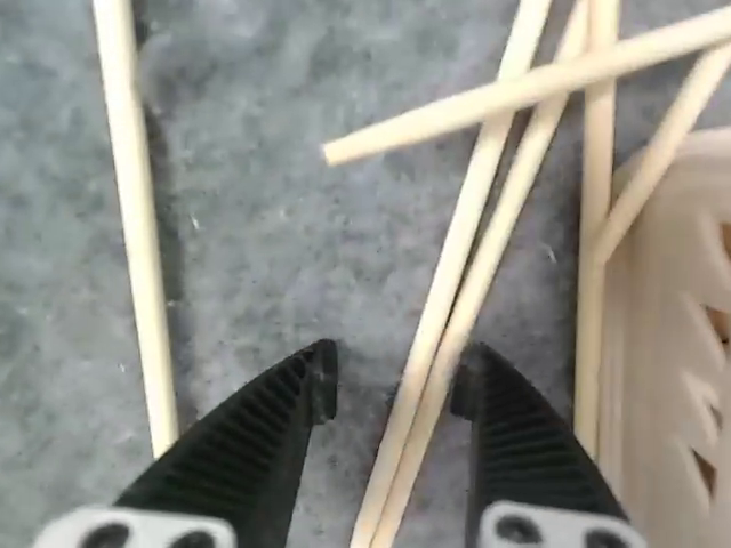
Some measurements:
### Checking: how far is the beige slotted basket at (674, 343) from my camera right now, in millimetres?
101 millimetres

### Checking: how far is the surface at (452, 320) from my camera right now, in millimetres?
121 millimetres

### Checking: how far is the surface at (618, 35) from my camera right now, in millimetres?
110 millimetres

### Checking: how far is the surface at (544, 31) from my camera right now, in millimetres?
109 millimetres

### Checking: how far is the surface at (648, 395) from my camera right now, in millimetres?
111 millimetres

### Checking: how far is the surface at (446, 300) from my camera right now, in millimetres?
119 millimetres

